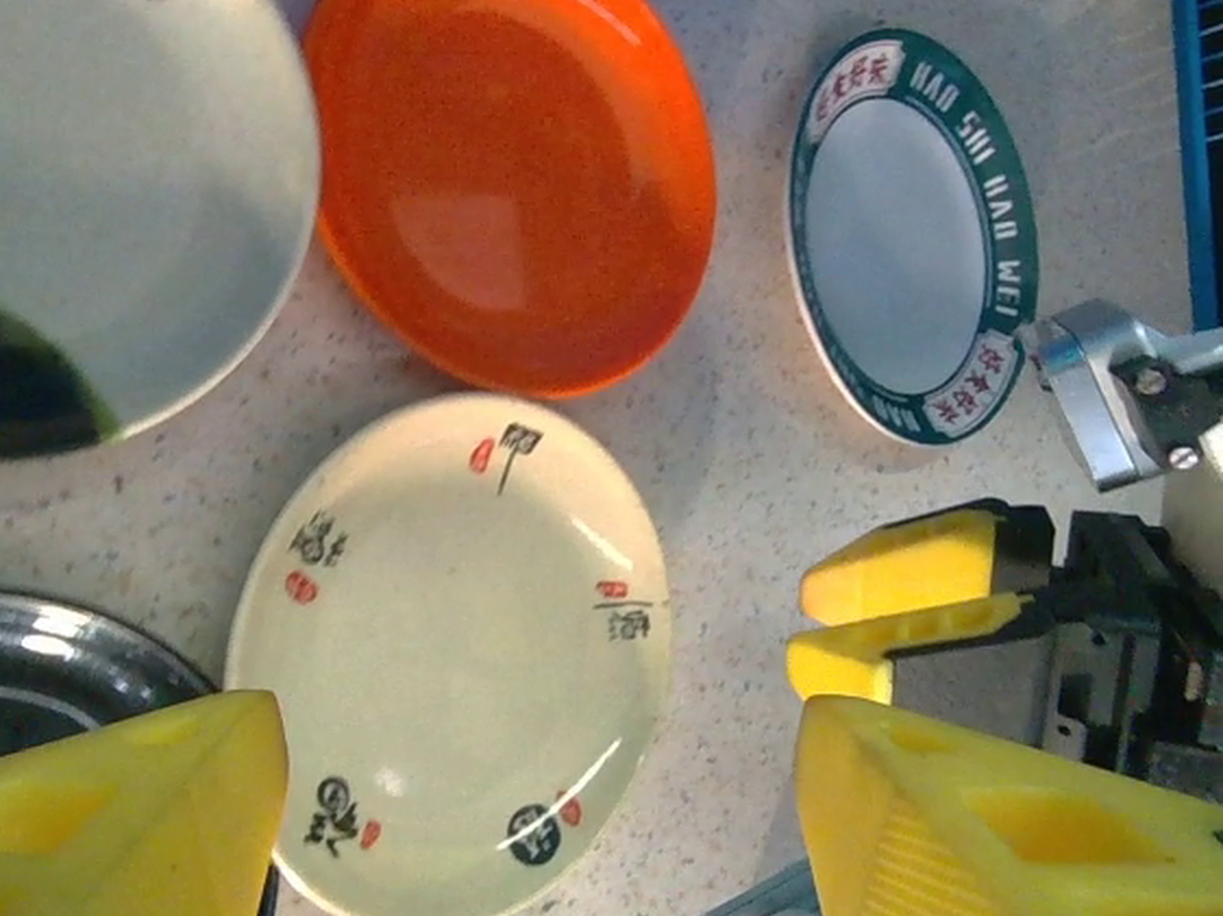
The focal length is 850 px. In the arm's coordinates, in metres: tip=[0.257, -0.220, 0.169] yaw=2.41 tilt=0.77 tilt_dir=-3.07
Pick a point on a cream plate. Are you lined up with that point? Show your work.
Cream plate: pixel (451, 649)
Going straight down, the gripper lands at: (207, 584)
Error right in the image ≈ 0.073 m
Error up in the image ≈ -0.024 m
Image right, in the arm's axes = (cos(yaw), sin(yaw)) = (cos(2.41), sin(2.41)) = (-0.744, 0.668)
Image up, in the arm's axes = (-sin(yaw), cos(yaw)) = (-0.668, -0.744)
Move = error right · image right + error up · image up = 0.073 · (-0.744, 0.668) + (-0.024) · (-0.668, -0.744) = (-0.038, 0.067) m
Goal = tip + move = (0.257, -0.220) + (-0.038, 0.067) = (0.219, -0.153) m
Distance to move = √((-0.038)² + 0.067²) = 0.077 m
Lined up (within 0.02 m)? 0.077 ≥ 0.02, so no
